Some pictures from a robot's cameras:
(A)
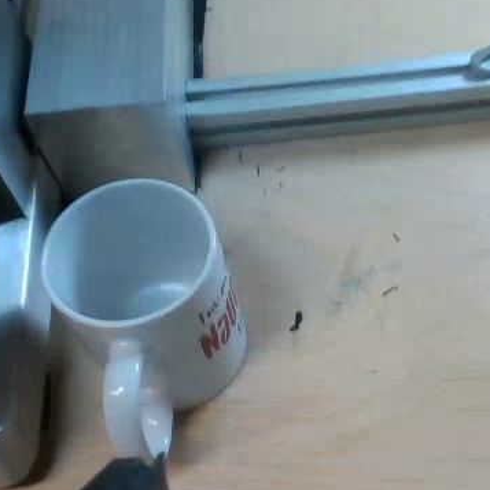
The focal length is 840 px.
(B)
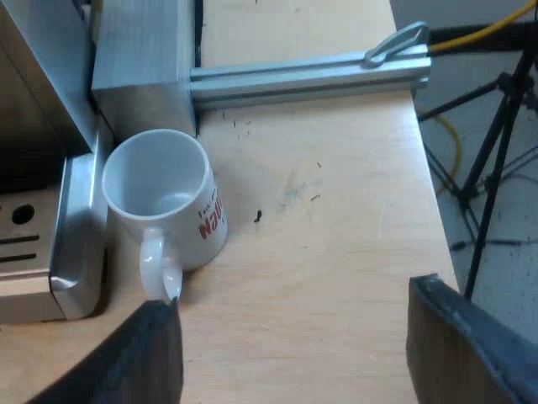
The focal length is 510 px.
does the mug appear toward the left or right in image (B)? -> Left.
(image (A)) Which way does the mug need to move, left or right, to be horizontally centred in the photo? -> Right.
